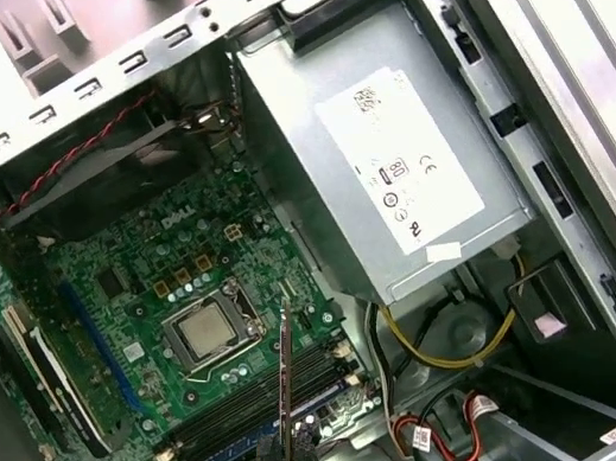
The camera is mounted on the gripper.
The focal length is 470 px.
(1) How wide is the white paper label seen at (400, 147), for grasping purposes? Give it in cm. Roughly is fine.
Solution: 4
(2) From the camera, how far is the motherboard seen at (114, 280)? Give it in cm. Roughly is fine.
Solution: 35
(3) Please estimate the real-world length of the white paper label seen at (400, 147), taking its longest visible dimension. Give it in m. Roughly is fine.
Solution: 0.08
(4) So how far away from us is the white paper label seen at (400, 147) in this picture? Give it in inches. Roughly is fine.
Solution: 8
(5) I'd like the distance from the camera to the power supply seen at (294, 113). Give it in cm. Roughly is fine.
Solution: 21
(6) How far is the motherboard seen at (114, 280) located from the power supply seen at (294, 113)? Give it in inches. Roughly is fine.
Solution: 8
